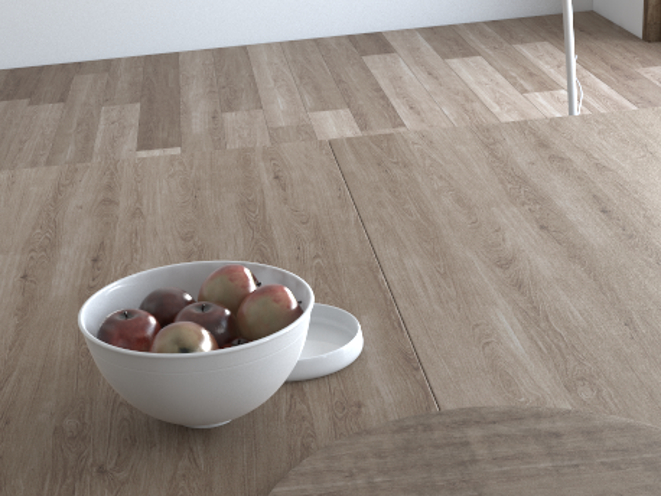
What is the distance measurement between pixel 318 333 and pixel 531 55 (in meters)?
5.14

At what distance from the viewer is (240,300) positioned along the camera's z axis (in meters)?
1.72

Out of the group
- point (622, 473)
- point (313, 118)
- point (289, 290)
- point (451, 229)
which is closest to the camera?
point (622, 473)

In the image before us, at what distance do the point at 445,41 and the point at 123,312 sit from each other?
19.3 feet

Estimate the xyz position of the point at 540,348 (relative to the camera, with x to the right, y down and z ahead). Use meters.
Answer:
(0.30, 0.15, 1.88)

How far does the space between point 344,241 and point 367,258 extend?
0.10m

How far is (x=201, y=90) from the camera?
21.9 feet

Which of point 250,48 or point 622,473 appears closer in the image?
point 622,473

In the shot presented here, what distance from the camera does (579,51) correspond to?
6878 mm

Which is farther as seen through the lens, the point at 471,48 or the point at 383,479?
the point at 471,48

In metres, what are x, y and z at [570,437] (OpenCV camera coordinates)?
(0.29, 0.23, 1.60)

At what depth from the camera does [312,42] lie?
757cm

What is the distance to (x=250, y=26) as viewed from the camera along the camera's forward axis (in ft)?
25.0

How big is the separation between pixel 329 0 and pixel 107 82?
58.1 inches

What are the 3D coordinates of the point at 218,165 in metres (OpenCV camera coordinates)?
(-0.25, -0.18, 2.83)

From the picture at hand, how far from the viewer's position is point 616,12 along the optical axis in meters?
7.41

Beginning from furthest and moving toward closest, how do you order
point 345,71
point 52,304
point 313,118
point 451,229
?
point 345,71 → point 313,118 → point 451,229 → point 52,304

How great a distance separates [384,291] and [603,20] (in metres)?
5.78

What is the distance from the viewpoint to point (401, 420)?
65.4 inches

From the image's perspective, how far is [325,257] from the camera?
89.3 inches

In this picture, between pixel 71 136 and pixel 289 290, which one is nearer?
pixel 289 290

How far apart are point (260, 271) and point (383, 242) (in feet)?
1.80

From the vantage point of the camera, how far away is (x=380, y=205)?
2511 millimetres
